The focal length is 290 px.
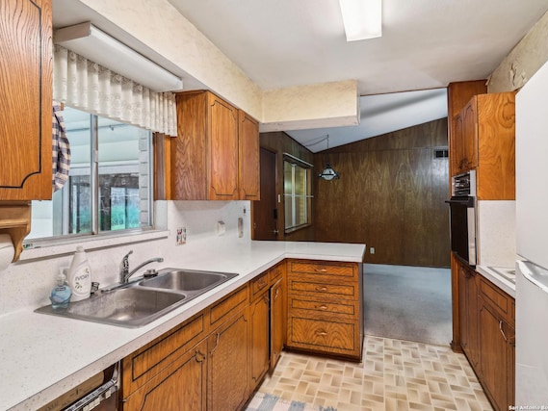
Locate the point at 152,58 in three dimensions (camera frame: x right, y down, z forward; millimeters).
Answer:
(-638, -777, 1559)

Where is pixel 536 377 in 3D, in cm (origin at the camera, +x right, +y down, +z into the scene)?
(76, 50, 81)

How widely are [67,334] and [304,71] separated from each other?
2295 millimetres

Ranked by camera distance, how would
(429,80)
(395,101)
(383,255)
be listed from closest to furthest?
(429,80) → (395,101) → (383,255)

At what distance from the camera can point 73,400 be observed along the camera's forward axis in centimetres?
80

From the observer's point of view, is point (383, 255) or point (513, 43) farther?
point (383, 255)

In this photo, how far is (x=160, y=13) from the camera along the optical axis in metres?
1.52

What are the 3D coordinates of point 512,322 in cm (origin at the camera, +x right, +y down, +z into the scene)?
(115, 57, 137)

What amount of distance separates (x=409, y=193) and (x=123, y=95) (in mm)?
5603

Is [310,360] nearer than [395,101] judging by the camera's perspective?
Yes

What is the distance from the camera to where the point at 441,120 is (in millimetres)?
5664

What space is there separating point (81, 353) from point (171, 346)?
1.12 ft

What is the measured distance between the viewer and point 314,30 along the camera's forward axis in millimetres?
1830

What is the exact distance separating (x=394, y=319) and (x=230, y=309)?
2.41 metres

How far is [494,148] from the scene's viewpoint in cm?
186

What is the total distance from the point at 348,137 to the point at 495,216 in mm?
4023

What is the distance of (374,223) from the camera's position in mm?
6148

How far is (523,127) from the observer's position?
91 centimetres

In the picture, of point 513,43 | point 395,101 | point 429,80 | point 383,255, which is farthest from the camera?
point 383,255

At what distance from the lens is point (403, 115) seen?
4823mm

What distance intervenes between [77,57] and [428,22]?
6.32ft

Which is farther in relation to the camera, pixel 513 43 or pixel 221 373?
pixel 513 43

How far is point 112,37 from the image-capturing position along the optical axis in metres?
1.35
